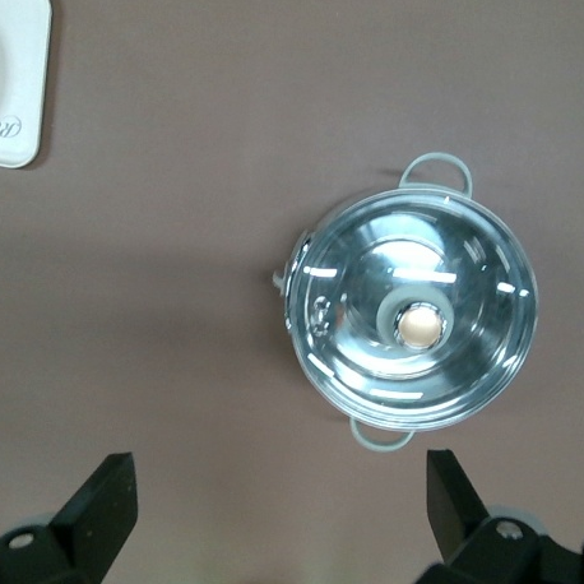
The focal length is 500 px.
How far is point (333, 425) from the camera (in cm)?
64.4
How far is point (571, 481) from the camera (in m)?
0.64
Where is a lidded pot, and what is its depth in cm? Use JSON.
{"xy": [415, 310], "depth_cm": 42.4}
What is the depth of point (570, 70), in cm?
56.5
